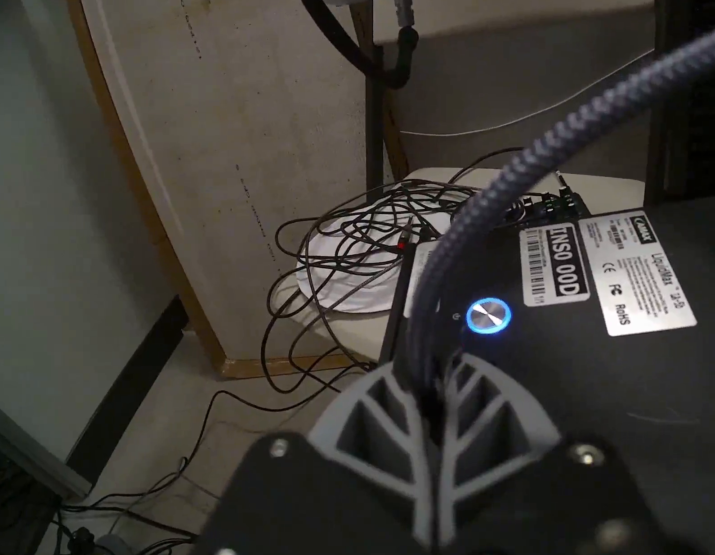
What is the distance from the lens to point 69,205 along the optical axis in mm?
1130

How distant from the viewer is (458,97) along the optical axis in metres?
0.947

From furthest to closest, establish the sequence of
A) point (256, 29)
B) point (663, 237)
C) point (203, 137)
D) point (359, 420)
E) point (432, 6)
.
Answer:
point (203, 137) → point (256, 29) → point (432, 6) → point (663, 237) → point (359, 420)

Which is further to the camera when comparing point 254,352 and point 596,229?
point 254,352

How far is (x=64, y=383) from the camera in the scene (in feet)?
3.571

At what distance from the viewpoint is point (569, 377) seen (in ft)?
0.442

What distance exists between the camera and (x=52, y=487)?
3.380 ft

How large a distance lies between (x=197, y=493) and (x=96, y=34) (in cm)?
102.0

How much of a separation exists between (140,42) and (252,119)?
0.976 ft

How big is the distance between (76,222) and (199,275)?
0.367 metres

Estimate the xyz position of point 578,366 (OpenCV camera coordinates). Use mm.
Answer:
(72, 30, 136)

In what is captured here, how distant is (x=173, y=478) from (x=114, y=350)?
40.6 centimetres

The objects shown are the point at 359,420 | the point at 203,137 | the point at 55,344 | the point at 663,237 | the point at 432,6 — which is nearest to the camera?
the point at 359,420

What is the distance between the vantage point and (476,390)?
0.097 meters

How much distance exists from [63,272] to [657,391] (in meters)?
1.297

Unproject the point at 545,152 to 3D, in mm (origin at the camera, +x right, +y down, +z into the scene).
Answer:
(31, -21, 67)

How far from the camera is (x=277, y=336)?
115.4 centimetres

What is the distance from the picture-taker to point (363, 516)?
6.6cm

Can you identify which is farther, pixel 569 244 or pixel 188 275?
pixel 188 275

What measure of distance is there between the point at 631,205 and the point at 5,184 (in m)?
1.272

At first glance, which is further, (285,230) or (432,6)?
(285,230)

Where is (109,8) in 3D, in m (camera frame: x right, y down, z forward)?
(-0.545, -0.560, 0.864)

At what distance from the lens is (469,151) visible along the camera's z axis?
1.020 metres
